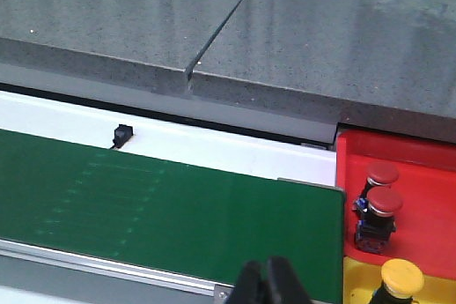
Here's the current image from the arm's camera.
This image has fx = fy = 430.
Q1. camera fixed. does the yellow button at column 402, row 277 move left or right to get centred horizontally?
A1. left

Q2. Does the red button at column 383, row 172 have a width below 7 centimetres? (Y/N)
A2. Y.

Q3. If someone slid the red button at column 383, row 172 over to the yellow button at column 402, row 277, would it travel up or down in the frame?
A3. down

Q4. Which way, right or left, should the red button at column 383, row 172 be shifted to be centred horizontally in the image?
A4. left

